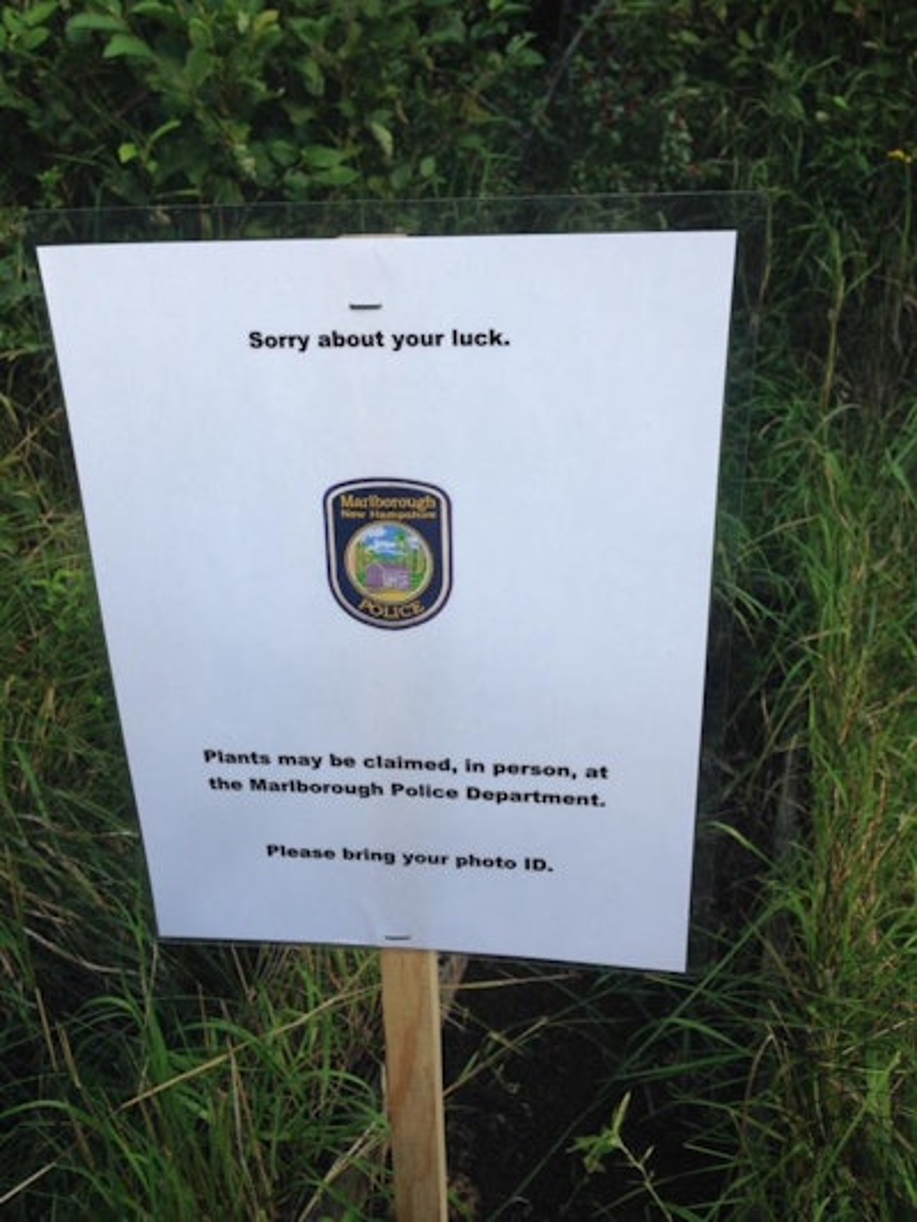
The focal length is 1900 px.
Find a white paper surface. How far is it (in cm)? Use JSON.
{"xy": [514, 624], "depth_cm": 72.9}
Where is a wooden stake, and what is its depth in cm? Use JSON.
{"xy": [416, 1083], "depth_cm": 80.4}
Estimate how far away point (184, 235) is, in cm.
70.3
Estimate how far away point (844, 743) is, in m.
0.988
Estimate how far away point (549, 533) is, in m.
0.713
